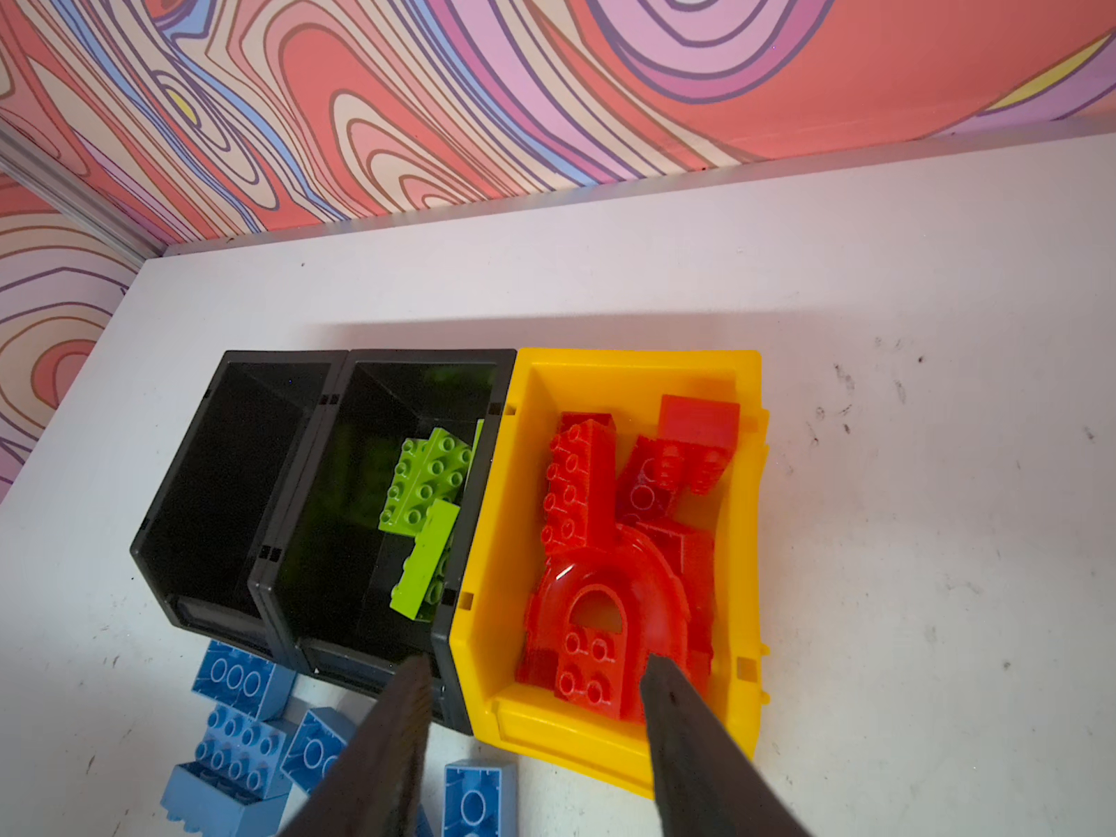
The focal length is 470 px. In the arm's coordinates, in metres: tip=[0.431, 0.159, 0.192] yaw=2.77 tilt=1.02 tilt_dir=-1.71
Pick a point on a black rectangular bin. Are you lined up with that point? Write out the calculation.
Black rectangular bin: pixel (330, 565)
Where the gripper would land, going straight down: (628, 689)
Gap right in the image ≈ -0.175 m
Gap up in the image ≈ 0.064 m
Image right, in the arm's axes = (cos(yaw), sin(yaw)) = (cos(2.77), sin(2.77)) = (-0.932, 0.363)
Image up, in the arm's axes = (-sin(yaw), cos(yaw)) = (-0.363, -0.932)
Move = gap right × image right + gap up × image up = -0.175 × (-0.932, 0.363) + 0.064 × (-0.363, -0.932) = (0.140, -0.123) m
New position = tip + move = (0.431, 0.159) + (0.140, -0.123) = (0.571, 0.036) m
Length of the move = √(0.140² + (-0.123)²) = 0.186 m
Lined up (within 0.02 m)? 0.186 ≥ 0.02, so no
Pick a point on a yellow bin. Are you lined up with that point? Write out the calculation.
Yellow bin: pixel (522, 719)
Where the gripper would land, going straight down: (628, 689)
Gap right in the image ≈ -0.050 m
Gap up in the image ≈ -0.011 m
Image right, in the arm's axes = (cos(yaw), sin(yaw)) = (cos(2.77), sin(2.77)) = (-0.932, 0.363)
Image up, in the arm's axes = (-sin(yaw), cos(yaw)) = (-0.363, -0.932)
Move = gap right × image right + gap up × image up = -0.050 × (-0.932, 0.363) + (-0.011) × (-0.363, -0.932) = (0.051, -0.008) m
New position = tip + move = (0.431, 0.159) + (0.051, -0.008) = (0.482, 0.151) m
Length of the move = √(0.051² + (-0.008)²) = 0.052 m
Lined up (within 0.02 m)? 0.052 ≥ 0.02, so no
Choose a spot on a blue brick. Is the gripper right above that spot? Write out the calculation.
Blue brick: pixel (243, 681)
Where the gripper would land, going straight down: (628, 689)
Gap right in the image ≈ -0.250 m
Gap up in the image ≈ 0.007 m
Image right, in the arm's axes = (cos(yaw), sin(yaw)) = (cos(2.77), sin(2.77)) = (-0.932, 0.363)
Image up, in the arm's axes = (-sin(yaw), cos(yaw)) = (-0.363, -0.932)
Move = gap right × image right + gap up × image up = -0.250 × (-0.932, 0.363) + 0.007 × (-0.363, -0.932) = (0.230, -0.097) m
New position = tip + move = (0.431, 0.159) + (0.230, -0.097) = (0.661, 0.062) m
Length of the move = √(0.230² + (-0.097)²) = 0.250 m
Lined up (within 0.02 m)? 0.250 ≥ 0.02, so no
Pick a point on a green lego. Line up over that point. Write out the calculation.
Green lego: pixel (419, 568)
Where the gripper would land, going straight down: (628, 689)
Gap right in the image ≈ -0.118 m
Gap up in the image ≈ 0.059 m
Image right, in the arm's axes = (cos(yaw), sin(yaw)) = (cos(2.77), sin(2.77)) = (-0.932, 0.363)
Image up, in the arm's axes = (-sin(yaw), cos(yaw)) = (-0.363, -0.932)
Move = gap right × image right + gap up × image up = -0.118 × (-0.932, 0.363) + 0.059 × (-0.363, -0.932) = (0.089, -0.098) m
New position = tip + move = (0.431, 0.159) + (0.089, -0.098) = (0.520, 0.061) m
Length of the move = √(0.089² + (-0.098)²) = 0.132 m
Lined up before moving (within 0.02 m)? 0.132 ≥ 0.02, so no
